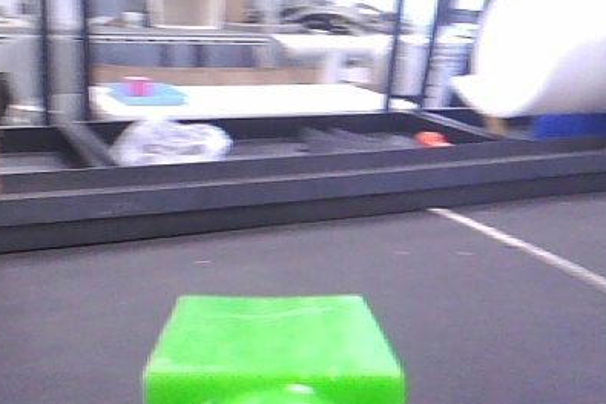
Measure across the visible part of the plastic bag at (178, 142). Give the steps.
Physical size: about 27.9 cm
Edges: (115, 142), (230, 142)
Size in the image = 230 - 115 = 115 px
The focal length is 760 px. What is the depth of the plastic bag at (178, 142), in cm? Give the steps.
Distance from the camera = focal length * physical size / size in the image = 760 * 27.9 / 115 = 184.4 cm
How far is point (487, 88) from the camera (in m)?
1.979
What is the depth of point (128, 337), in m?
0.823
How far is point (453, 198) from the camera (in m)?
1.309
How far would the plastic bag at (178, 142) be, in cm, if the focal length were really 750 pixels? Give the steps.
Distance from the camera = focal length * physical size / size in the image = 750 * 27.9 / 115 = 182.0 cm
